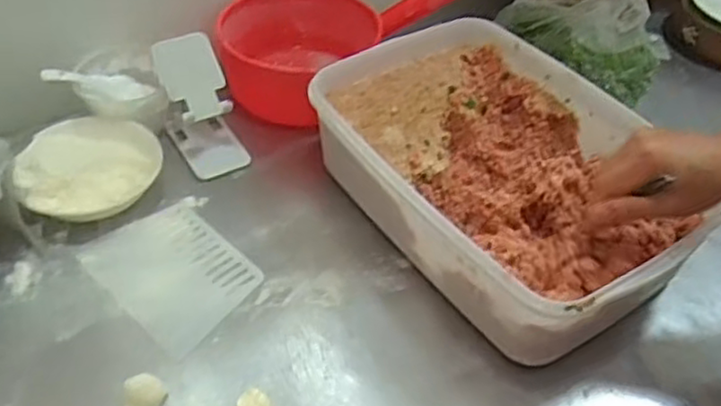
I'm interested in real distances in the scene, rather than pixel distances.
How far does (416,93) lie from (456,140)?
0.219ft

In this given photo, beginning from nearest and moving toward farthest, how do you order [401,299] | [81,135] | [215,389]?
[215,389], [401,299], [81,135]

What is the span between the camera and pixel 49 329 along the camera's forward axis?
0.625 metres

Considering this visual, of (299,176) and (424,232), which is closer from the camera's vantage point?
(424,232)

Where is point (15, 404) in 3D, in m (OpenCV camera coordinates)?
(-0.279, 0.163, 0.574)

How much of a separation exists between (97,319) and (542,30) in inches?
25.43

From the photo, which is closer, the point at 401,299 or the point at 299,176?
the point at 401,299

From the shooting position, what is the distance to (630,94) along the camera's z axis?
898 millimetres

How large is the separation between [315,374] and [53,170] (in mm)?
337

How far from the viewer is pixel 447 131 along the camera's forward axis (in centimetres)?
72.6

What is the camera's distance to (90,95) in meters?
0.786

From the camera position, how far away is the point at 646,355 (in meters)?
0.649

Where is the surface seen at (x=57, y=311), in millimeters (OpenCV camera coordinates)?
(-274, 98, 639)

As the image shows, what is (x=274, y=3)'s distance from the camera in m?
0.928

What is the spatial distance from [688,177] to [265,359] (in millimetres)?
375

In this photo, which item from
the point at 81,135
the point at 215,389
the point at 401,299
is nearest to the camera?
the point at 215,389

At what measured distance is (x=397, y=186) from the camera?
2.066ft

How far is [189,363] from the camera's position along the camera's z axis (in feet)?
1.993

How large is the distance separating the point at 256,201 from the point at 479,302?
0.867 feet

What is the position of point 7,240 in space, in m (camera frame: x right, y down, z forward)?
(-0.340, 0.036, 0.682)

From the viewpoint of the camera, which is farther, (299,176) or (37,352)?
(299,176)

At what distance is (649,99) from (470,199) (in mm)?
349

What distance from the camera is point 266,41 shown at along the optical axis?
942mm
